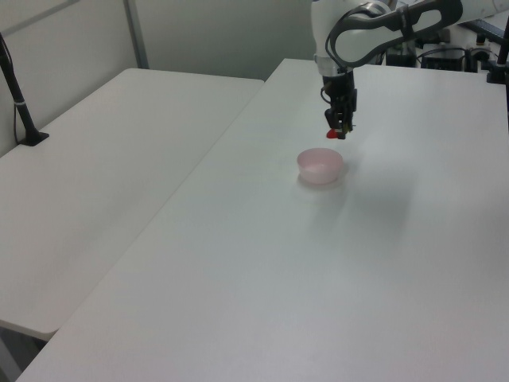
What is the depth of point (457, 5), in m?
0.877
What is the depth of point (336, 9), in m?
1.046
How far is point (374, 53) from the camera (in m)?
0.977
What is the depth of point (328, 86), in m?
1.162
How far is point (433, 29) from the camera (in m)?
0.914
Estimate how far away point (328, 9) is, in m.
1.046
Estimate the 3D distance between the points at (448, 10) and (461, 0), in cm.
2.8
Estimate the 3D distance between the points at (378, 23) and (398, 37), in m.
0.049
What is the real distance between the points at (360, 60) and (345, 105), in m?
0.210
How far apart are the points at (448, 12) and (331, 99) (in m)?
0.352
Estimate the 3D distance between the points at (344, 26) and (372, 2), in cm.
12.1
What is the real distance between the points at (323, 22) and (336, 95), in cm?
17.9
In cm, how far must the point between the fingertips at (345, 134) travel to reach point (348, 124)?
2.8
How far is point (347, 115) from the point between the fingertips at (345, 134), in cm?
5.0
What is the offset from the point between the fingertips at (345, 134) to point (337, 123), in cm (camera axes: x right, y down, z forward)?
-3.4, -1.9, -7.6
